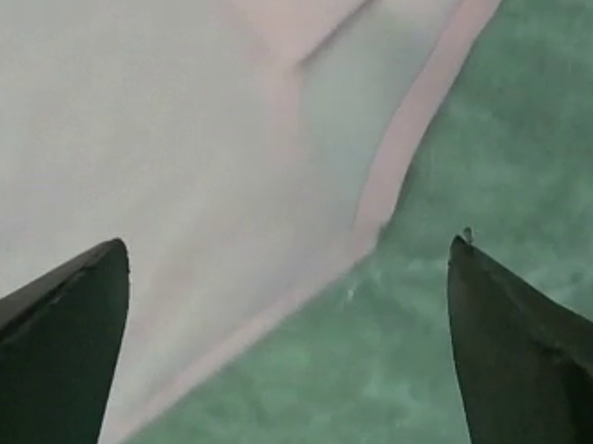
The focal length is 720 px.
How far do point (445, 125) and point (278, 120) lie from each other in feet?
0.218

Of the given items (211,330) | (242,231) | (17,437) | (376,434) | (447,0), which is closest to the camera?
(17,437)

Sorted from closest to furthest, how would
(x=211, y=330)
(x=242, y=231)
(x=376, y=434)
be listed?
1. (x=242, y=231)
2. (x=211, y=330)
3. (x=376, y=434)

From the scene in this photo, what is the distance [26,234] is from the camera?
0.298 meters

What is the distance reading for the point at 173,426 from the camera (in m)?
0.343

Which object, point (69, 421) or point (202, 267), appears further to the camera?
point (202, 267)

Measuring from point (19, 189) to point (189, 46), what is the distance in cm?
9.2

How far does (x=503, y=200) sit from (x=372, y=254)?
5.9cm

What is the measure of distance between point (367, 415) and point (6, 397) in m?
0.269

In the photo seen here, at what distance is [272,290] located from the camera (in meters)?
0.313

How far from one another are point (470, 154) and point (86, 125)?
0.154 meters

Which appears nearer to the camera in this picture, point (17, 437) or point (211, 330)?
point (17, 437)

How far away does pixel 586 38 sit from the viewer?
0.878ft

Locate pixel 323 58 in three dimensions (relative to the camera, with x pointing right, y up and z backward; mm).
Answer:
(10, 62, -269)

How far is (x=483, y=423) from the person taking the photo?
4.68 inches

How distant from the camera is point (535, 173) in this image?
0.292 m

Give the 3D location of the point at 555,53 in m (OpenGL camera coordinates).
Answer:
(0.100, 0.065, -0.270)

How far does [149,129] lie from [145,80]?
0.065ft

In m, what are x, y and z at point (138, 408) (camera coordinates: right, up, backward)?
(-0.073, -0.086, -0.339)

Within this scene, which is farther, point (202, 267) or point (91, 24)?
point (202, 267)

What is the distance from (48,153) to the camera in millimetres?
283

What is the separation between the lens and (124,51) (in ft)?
0.873

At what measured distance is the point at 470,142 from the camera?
285 mm
